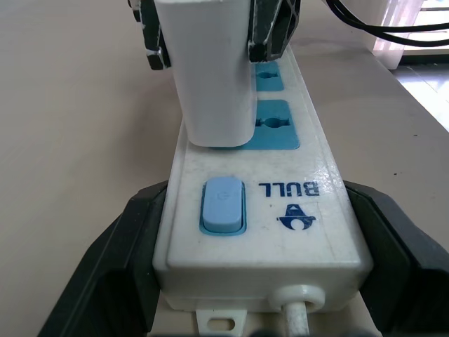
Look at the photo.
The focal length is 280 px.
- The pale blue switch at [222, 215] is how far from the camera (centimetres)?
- ~7.5 cm
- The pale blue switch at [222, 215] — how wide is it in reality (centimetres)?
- ~1.1 cm
